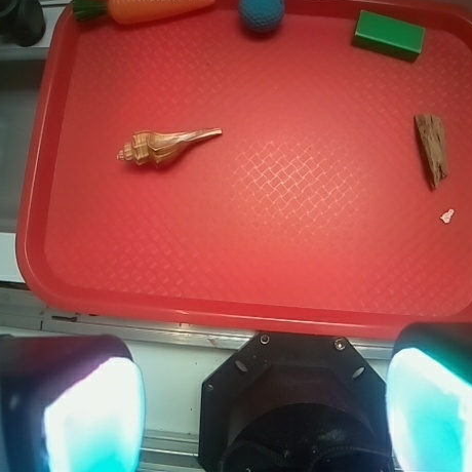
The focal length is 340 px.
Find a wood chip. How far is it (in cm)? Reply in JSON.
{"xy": [431, 149], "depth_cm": 27.6}
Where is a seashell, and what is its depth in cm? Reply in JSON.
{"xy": [163, 147], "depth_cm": 27.9}
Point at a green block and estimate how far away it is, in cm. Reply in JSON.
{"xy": [390, 34], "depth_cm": 29.1}
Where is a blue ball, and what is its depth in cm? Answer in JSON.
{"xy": [263, 5], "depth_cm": 28.0}
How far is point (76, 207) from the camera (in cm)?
29.5
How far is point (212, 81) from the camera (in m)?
0.305
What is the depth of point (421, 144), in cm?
29.3
